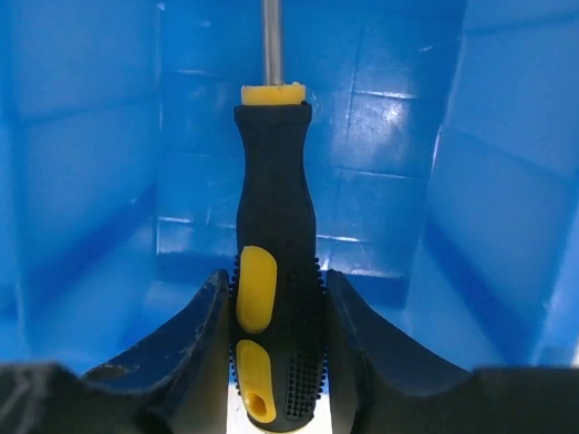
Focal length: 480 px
**What distance separates the blue bin seen at column 525, row 155 from the surface at column 271, row 115?**
Roughly 7.8 cm

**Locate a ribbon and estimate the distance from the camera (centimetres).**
There isn't a ribbon in this view.

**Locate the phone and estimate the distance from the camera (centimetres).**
I don't see any phone in this image.

**How far does the camera sit from the surface at column 0, row 203?**
Roughly 11.7 cm

